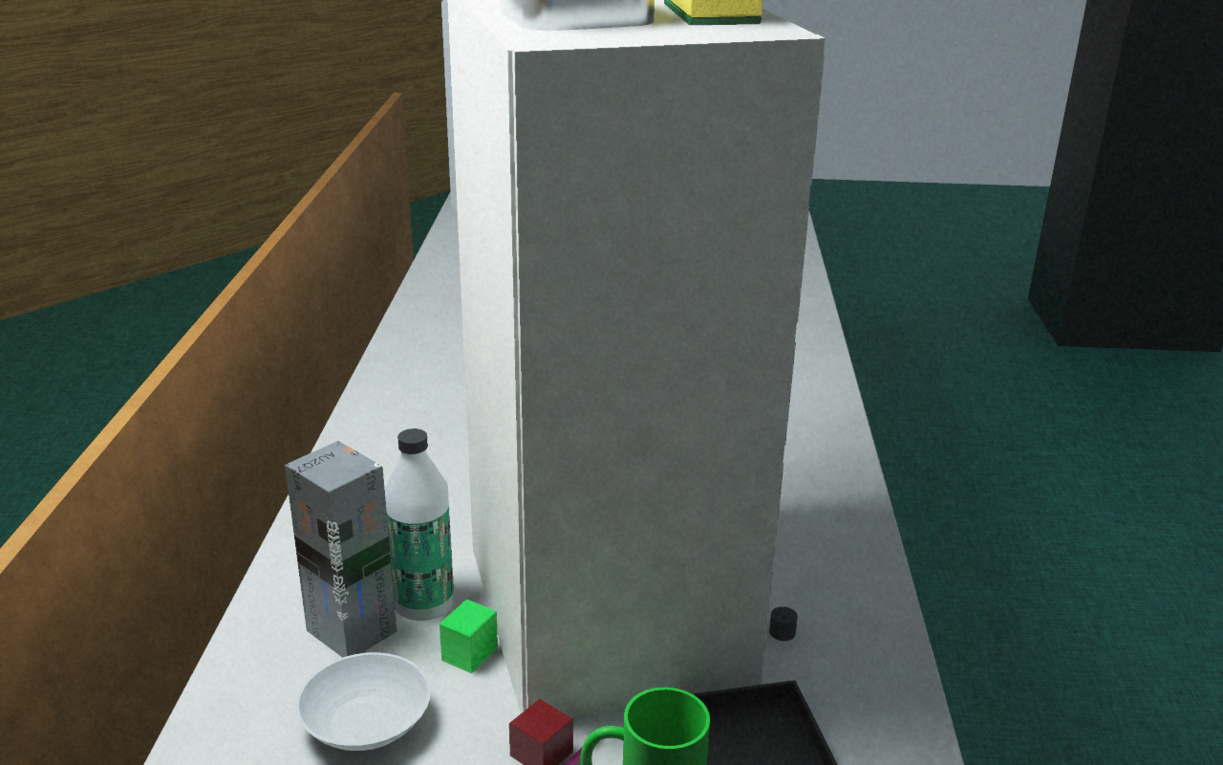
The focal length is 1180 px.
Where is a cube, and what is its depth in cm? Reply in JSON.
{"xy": [541, 735], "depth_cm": 107.6}
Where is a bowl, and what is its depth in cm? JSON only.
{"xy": [363, 701], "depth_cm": 116.5}
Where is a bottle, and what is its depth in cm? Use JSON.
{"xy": [418, 532], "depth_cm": 122.7}
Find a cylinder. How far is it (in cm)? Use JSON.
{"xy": [783, 623], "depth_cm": 125.1}
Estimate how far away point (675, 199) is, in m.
0.930
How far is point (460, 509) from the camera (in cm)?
147.1
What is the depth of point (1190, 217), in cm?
381.1
